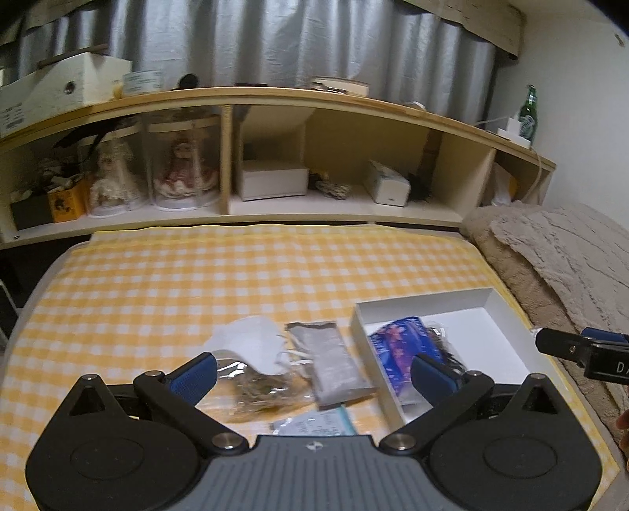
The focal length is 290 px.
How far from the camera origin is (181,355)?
1.233 ft

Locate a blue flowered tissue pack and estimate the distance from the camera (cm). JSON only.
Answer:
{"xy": [401, 346], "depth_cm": 38.5}

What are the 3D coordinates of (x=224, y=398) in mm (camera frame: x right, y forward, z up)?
(-115, 345, -144)

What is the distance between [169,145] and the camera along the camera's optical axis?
0.608m

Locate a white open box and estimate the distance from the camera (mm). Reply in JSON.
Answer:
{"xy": [488, 303], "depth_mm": 532}

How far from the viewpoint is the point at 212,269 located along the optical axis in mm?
516

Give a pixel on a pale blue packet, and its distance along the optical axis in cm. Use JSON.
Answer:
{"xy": [315, 425], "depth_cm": 33.6}

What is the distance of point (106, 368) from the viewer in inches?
12.76

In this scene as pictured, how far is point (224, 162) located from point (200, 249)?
0.614 feet

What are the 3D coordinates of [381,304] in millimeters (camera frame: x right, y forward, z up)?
(106, 458, -28)

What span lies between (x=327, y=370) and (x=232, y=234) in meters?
0.371

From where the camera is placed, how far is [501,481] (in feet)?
0.125

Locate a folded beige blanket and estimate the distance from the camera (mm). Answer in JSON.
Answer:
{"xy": [558, 256], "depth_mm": 479}

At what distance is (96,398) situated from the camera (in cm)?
6.9

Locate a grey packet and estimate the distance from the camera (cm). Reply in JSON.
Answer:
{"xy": [334, 366], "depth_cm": 38.8}

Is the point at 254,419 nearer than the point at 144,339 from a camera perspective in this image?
Yes

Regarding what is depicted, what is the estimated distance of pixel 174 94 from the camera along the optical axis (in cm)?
42.8

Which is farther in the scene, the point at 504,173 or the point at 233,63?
the point at 504,173

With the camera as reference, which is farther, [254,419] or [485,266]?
[485,266]

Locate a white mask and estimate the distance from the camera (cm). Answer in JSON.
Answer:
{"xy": [252, 346], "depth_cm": 35.1}

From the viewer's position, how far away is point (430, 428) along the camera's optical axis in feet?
0.209

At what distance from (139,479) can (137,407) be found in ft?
0.146

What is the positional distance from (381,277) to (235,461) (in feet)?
1.786
